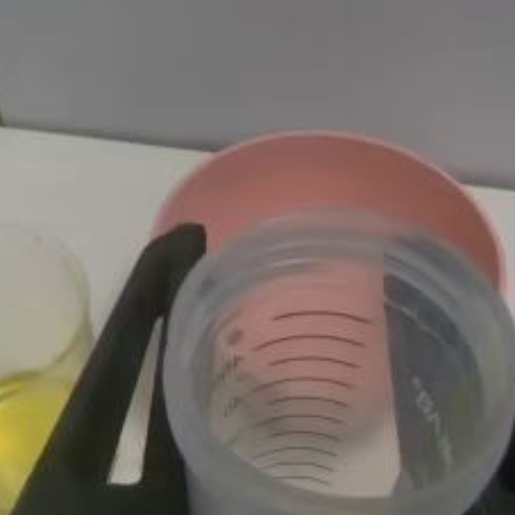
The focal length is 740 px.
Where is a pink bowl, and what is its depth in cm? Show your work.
Position in the image: (332, 180)
Endpoints: (187, 177), (488, 222)
Apparent size = √((488 − 187)² + (222 − 177)²) = 304 px
Physical size ≈ 13.7 cm
Depth = focal length × physical size / apparent size = 740 × 13.7 / 304 = 33.3 cm
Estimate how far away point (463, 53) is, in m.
0.382
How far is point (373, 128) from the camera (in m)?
0.427
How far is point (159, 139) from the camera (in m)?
0.461
